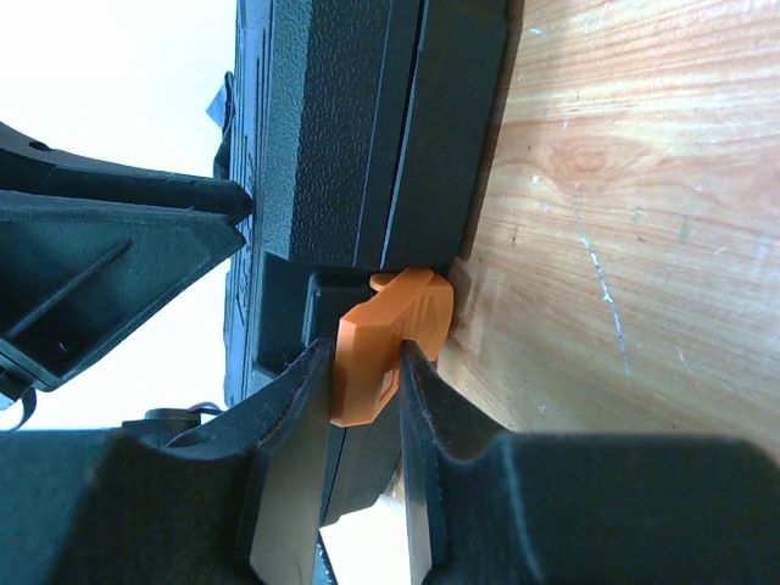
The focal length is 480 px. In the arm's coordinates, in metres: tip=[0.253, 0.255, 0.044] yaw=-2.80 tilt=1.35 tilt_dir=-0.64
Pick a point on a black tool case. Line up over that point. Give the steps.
Black tool case: at (358, 109)
Going straight down, the gripper lands at: (463, 350)
Gap right in the image ≈ 0.027 m (as if seen from straight overhead; perspective puts the point's pixel left of the landing spot)
Gap up in the image ≈ 0.065 m
Image right, in the arm's axes = (cos(yaw), sin(yaw)) = (cos(-2.80), sin(-2.80)) = (-0.942, -0.335)
Image up, in the arm's axes = (-sin(yaw), cos(yaw)) = (0.335, -0.942)
Move = gap right * image right + gap up * image up = 0.027 * (-0.942, -0.335) + 0.065 * (0.335, -0.942) = (-0.004, -0.070) m
New position = tip + move = (0.253, 0.255) + (-0.004, -0.070) = (0.249, 0.185) m
Distance to move = sqrt((-0.004)^2 + (-0.070)^2) = 0.070 m
Lined up already (within 0.02 m)? 0.070 >= 0.02, so no
